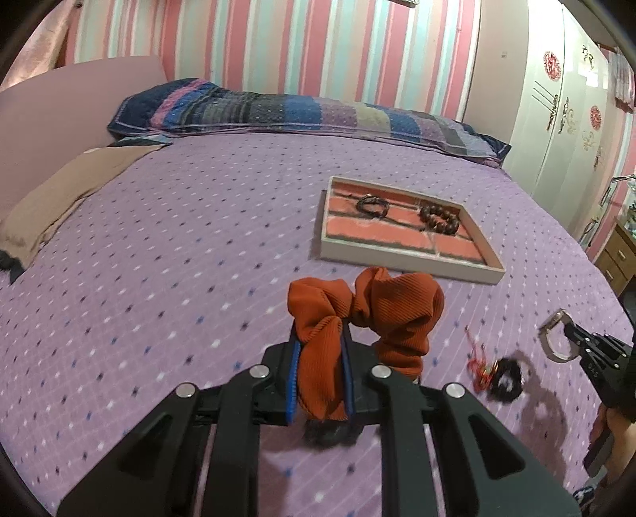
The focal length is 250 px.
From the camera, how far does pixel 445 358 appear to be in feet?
0.805

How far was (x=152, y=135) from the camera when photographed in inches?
33.23

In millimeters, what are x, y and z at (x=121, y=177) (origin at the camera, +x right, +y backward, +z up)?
(-613, -546, 260)

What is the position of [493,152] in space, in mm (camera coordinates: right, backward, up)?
(1052, -1091, 650)

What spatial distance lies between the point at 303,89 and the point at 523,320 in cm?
171.7

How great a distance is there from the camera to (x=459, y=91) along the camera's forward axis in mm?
1314

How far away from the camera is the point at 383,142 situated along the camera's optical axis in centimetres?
100.8

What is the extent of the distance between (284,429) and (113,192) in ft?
2.286

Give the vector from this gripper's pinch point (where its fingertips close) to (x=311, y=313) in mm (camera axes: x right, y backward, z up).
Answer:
(-3, 26, 12)

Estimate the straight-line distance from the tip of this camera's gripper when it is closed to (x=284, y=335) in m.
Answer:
0.139

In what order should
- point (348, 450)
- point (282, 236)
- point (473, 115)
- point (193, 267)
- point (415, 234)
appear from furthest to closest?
point (473, 115), point (415, 234), point (282, 236), point (193, 267), point (348, 450)

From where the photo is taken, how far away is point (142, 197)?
1.509ft

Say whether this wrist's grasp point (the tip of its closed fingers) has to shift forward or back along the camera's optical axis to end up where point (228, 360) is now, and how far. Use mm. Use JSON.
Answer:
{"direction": "forward", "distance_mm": 91}

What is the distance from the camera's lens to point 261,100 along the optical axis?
99.3 cm

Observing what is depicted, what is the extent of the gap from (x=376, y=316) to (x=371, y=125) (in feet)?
3.675

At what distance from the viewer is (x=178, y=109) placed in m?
0.901

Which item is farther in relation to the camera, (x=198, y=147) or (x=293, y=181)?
(x=198, y=147)

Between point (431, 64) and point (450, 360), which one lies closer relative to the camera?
point (450, 360)

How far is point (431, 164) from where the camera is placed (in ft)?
2.849

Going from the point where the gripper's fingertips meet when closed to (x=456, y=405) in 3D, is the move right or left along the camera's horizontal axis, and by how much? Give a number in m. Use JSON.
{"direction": "right", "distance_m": 0.040}

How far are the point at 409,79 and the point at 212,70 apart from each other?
54.68 inches

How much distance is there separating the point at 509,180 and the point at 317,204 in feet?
4.029

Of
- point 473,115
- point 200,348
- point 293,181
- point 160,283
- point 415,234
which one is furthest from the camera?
point 473,115

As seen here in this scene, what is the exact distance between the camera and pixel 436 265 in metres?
0.345

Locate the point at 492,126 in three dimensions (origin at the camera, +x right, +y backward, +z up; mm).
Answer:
(1154, -1139, 892)

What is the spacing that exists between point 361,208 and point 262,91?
4.759ft

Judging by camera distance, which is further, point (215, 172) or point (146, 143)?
point (146, 143)
